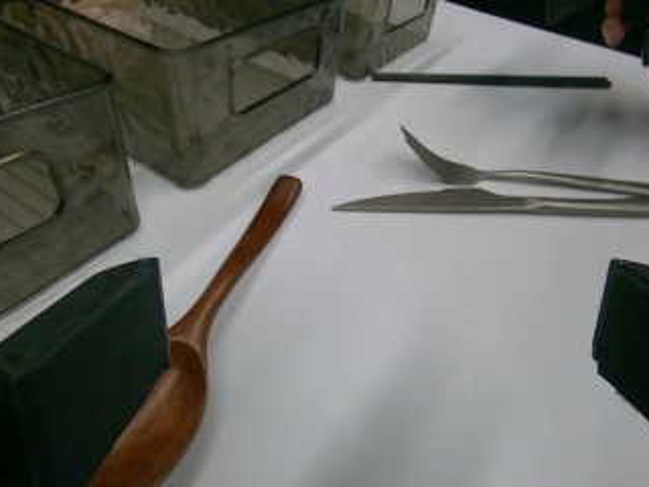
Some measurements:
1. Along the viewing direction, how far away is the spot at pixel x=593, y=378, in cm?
About 19.0 centimeters.
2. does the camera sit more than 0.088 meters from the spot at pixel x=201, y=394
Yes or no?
yes
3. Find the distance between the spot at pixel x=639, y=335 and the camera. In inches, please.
Roughly 2.8 inches.
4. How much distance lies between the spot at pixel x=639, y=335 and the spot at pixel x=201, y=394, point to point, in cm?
My estimate is 13.4 centimeters.
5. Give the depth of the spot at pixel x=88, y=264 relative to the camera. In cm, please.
I'd estimate 20.5 centimeters.
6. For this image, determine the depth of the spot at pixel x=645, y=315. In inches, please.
Depth: 2.7 inches.
